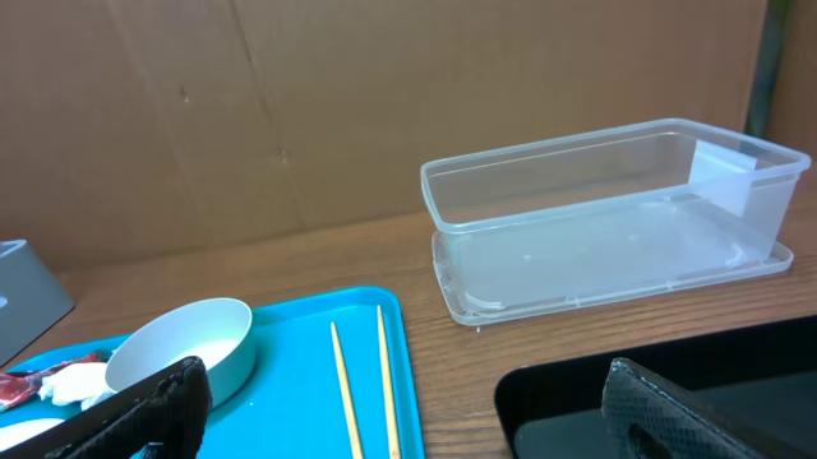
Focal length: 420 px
<question>does the gripper need to shift left to line up with the black tray @ (747, 367)
Reply YES or NO.</question>
<answer>NO</answer>
<question>Measured only along the gripper's pointing direction, how far away from the fingertips is the black tray @ (747, 367) (centimeters)? Number only.</question>
<answer>14.1</answer>
